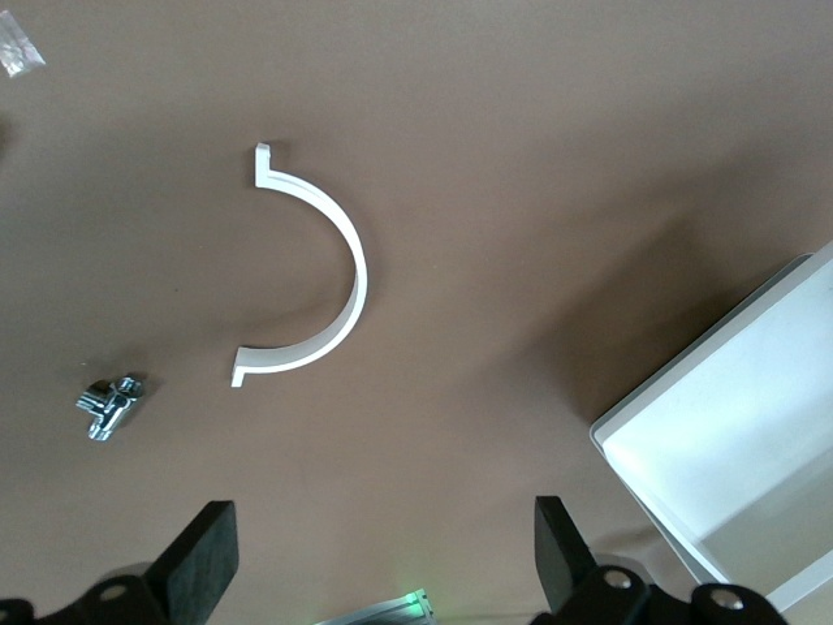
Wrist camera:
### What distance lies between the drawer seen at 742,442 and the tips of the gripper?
0.420 m

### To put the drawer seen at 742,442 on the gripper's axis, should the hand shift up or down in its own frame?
down

